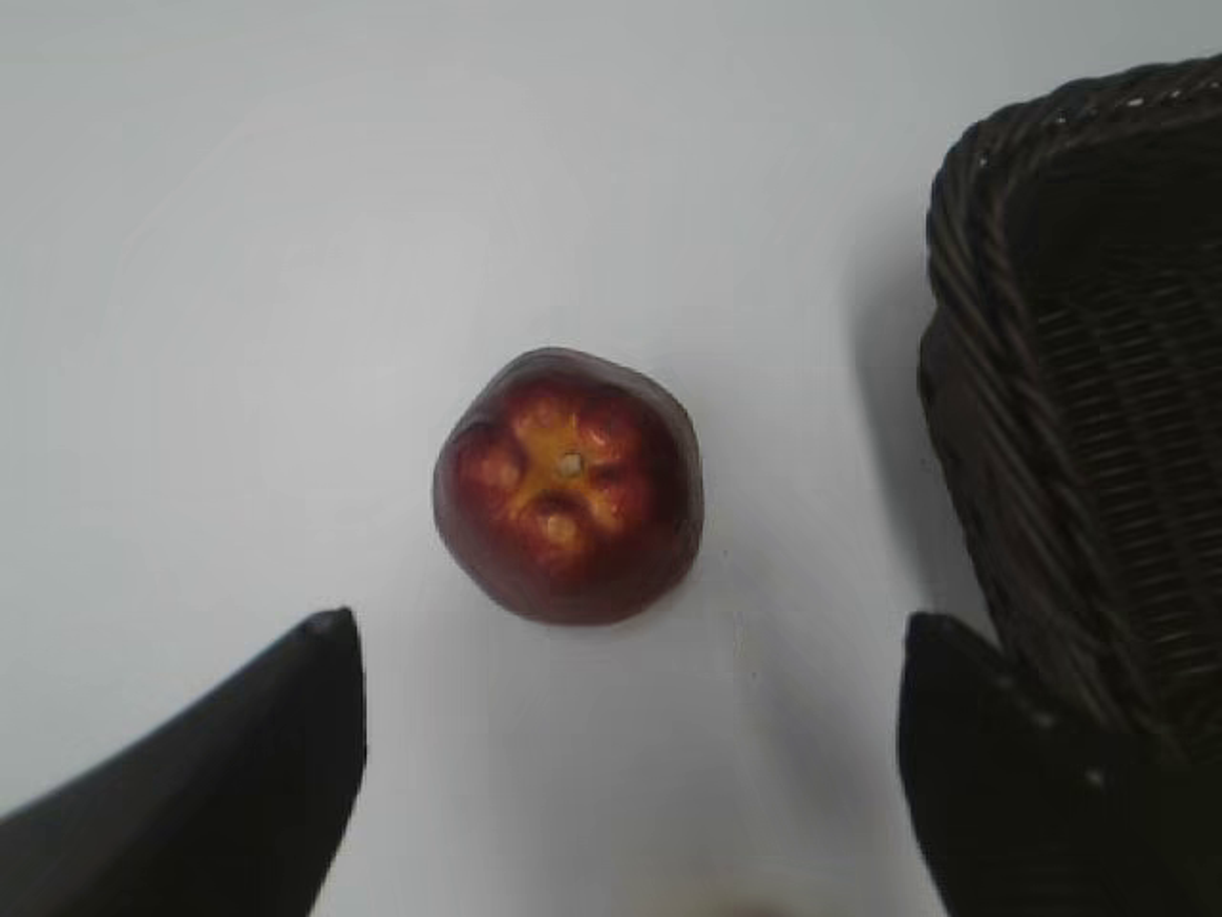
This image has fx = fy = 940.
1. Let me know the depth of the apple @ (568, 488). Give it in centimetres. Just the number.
22.6
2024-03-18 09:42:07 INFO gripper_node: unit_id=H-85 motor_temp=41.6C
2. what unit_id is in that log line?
H-85
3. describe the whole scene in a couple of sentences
A shiny dark red apple with a yellowish lobed center sits on a plain white-grey surface. A dark woven basket is partly in view on the right, and two black gripper fingers come in from the bottom corners. Something pale and blurry just shows at the bottom edge.
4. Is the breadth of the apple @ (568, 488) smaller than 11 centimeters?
Yes
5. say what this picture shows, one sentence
A dark red apple, seen from one end, sits on a pale surface between two dark gripper fingers and a dark woven basket.
